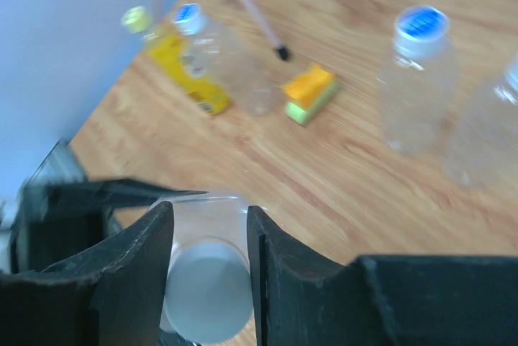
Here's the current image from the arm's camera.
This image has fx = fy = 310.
Answer false or true: in the wrist camera view, the gripper is to the right of the yellow cap at pixel x=136, y=21.
Answer:
true
Should a centred tool travel towards or away from the right side of the frame to grab the yellow cap at pixel x=136, y=21?
Answer:
away from
